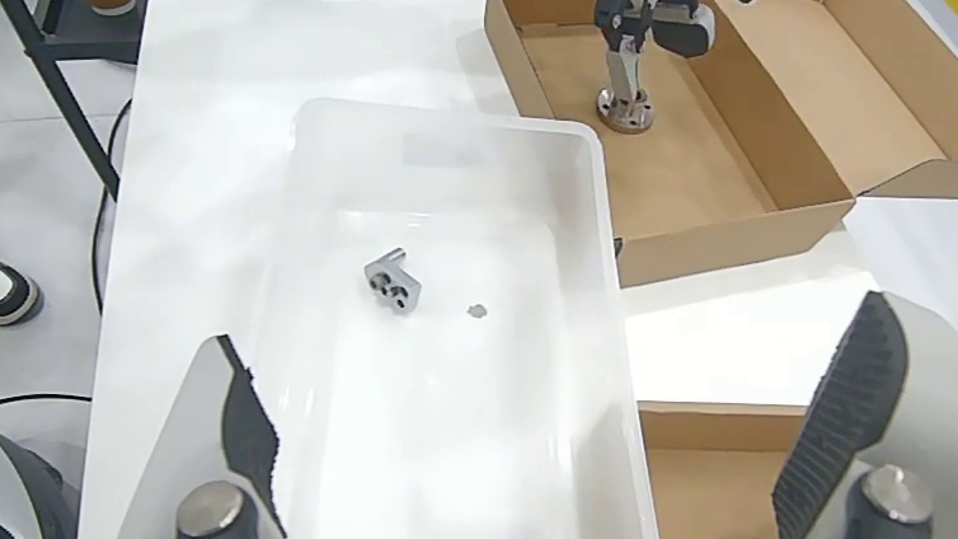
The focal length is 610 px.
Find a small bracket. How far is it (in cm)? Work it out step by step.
Position in the image: (393, 279)
Endpoints: (381, 257), (407, 313)
Size in the image = √((407 − 381)² + (313 − 257)²) = 62 px
Actual size ≈ 4.4 cm
Distance from the camera = focal length × actual size / size in the image = 610 × 4.4 / 62 = 43.3 cm
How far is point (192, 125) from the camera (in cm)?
45.5
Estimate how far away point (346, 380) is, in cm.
38.3
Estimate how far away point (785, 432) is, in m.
0.40
